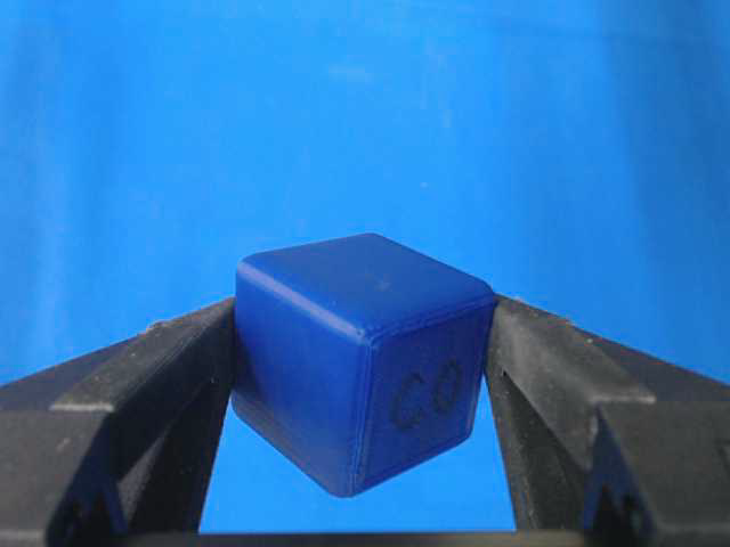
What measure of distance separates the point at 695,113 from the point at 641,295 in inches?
5.93

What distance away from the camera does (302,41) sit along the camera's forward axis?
48.0 centimetres

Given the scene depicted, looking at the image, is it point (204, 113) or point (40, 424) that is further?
point (204, 113)

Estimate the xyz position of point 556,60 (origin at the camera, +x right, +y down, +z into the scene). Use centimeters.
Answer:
(13.5, -15.3, 51.2)

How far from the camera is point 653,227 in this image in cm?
47.9

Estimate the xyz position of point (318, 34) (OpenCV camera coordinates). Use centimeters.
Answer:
(-2.7, -16.2, 48.4)

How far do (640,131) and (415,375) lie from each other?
0.428 meters

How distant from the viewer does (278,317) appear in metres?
0.137

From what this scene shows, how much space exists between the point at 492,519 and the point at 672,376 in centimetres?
31.9

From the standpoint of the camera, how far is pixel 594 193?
1.575 ft

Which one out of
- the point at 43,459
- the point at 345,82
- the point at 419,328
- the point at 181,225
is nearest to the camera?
the point at 43,459

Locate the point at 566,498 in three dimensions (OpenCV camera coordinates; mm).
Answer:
(32, 34, 117)

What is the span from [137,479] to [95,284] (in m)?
0.302

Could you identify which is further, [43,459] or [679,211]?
[679,211]

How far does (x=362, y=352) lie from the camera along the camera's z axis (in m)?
0.124

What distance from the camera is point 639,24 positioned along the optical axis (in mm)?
535

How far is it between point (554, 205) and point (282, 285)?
0.366 metres

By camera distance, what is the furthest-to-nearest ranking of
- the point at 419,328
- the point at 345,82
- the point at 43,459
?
the point at 345,82 > the point at 419,328 > the point at 43,459

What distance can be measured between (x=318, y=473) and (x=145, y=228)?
1.002ft

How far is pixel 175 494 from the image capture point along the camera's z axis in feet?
0.395

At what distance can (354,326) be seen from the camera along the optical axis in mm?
124

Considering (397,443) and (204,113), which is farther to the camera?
(204,113)

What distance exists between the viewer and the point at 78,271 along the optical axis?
15.75 inches
